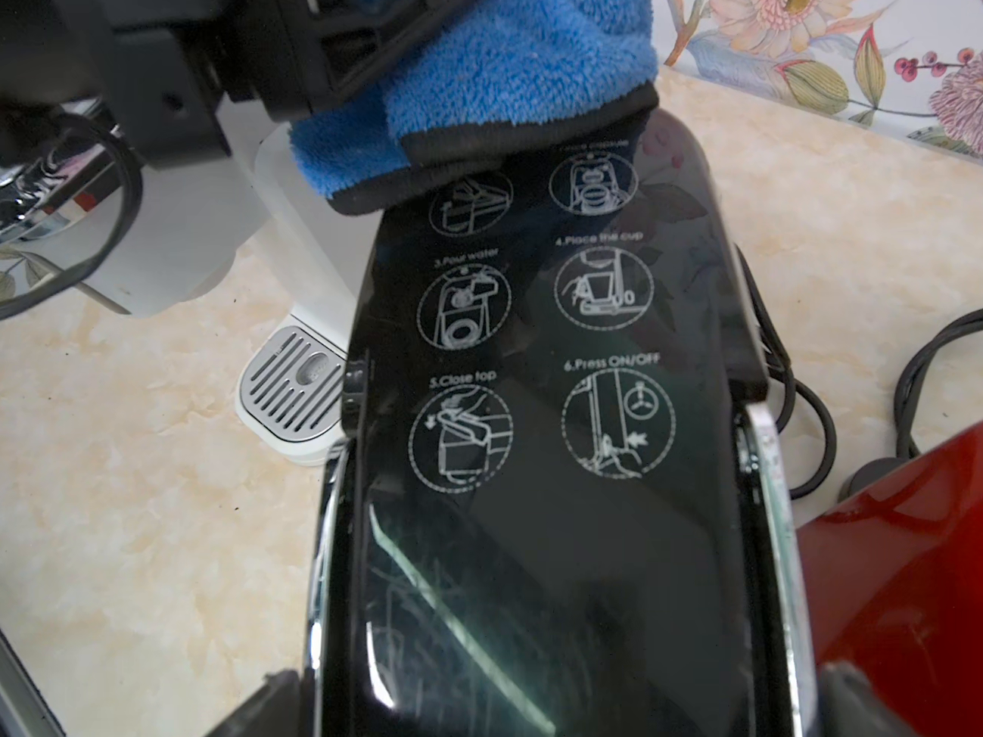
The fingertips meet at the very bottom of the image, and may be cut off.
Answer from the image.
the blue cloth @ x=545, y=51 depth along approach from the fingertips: 3.4 in
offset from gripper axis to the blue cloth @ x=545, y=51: left by 0.2 in, up by 4.2 in
